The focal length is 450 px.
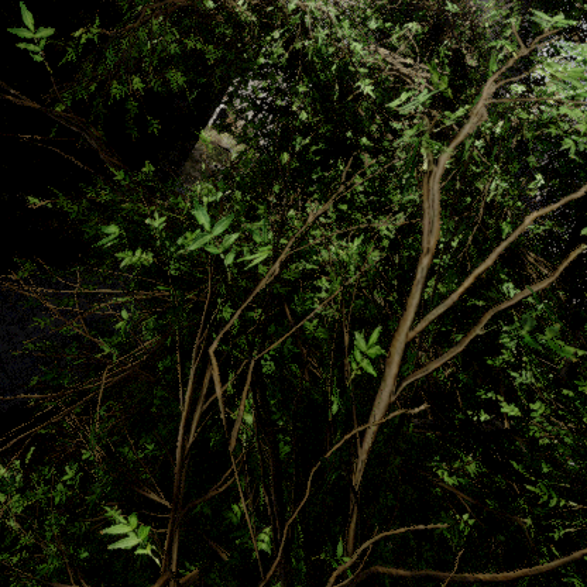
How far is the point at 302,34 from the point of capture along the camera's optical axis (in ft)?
11.9

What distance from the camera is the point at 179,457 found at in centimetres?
129

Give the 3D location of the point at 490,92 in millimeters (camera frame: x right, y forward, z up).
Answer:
(528, 1270, 552)

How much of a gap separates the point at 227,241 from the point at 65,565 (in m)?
0.93

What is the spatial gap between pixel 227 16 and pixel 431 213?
2.71m

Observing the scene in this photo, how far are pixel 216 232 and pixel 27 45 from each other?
137 cm

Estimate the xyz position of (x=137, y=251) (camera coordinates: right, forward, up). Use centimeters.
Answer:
(-57, 158, 15)

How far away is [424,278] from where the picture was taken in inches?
44.0

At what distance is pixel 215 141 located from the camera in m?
20.7

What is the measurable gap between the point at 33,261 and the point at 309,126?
9125 mm

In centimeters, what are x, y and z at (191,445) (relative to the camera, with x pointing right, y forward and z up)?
(-31, 134, -44)

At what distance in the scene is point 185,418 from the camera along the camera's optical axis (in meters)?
1.34

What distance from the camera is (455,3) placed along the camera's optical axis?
4208mm

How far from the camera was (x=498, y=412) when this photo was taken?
380cm

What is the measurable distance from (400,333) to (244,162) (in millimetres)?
3199

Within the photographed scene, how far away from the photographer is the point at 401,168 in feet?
12.2

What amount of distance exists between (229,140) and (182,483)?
22.0m

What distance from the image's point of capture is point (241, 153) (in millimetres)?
4010
